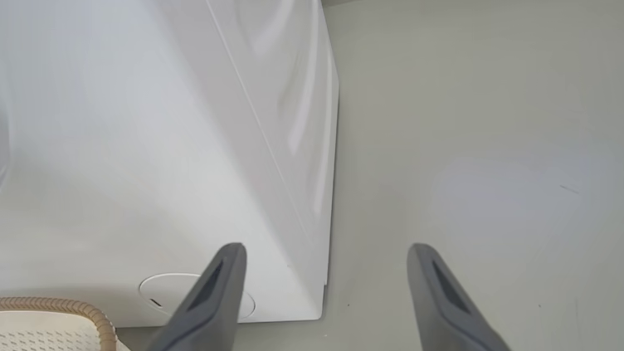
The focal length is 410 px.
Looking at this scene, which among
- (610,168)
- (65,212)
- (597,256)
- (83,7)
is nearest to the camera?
(83,7)

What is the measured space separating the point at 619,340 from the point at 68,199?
0.43 m

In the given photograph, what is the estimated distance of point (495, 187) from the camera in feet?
1.51

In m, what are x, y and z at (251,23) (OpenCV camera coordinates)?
(-0.041, -0.101, 0.277)

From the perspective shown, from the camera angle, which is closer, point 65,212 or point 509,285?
point 65,212

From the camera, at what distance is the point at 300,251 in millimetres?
333

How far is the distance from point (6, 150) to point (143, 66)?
12.6cm

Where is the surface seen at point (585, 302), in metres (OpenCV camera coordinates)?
(0.241, 0.112, 0.354)

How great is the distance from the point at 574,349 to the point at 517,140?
0.25 metres

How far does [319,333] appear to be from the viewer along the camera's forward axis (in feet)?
1.30

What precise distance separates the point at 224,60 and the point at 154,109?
4.9 centimetres

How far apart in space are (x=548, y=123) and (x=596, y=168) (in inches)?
3.39

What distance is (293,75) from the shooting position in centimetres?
37.1

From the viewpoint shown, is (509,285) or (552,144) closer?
(509,285)

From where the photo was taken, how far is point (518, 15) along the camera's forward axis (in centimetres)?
67.3

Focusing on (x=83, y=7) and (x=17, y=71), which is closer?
(x=83, y=7)

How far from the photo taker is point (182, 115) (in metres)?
0.20

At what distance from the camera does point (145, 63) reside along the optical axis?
184mm

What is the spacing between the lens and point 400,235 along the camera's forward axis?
0.45 metres

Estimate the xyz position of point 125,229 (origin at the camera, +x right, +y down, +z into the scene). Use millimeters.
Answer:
(-131, 38, 288)

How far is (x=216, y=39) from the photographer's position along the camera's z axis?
0.22 metres

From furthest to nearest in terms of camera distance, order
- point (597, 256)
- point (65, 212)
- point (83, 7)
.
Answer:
point (597, 256), point (65, 212), point (83, 7)

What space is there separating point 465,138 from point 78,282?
454mm
